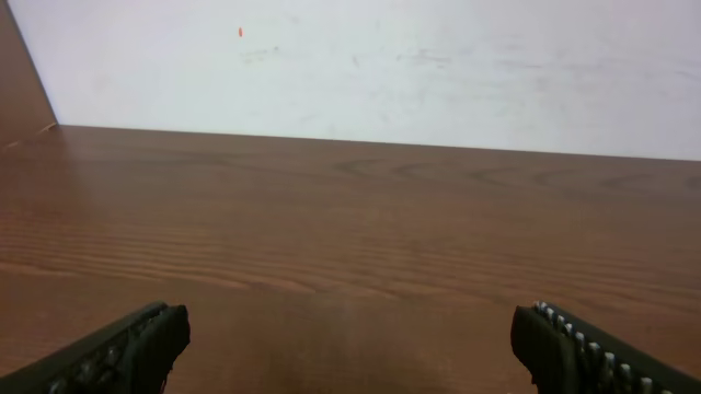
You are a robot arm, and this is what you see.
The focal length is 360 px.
A string stretched from point (392, 51) to point (170, 87) would measure 0.375m.
The camera's distance to point (170, 87) comes out to 0.596m.
The camera sees point (562, 106) at a depth of 0.578m.
Point (630, 82) sits 0.554m from the camera.
From where the picture was taken, point (507, 374) is about 0.262m away.
The estimated depth of point (195, 310) from the camera is 0.300m.
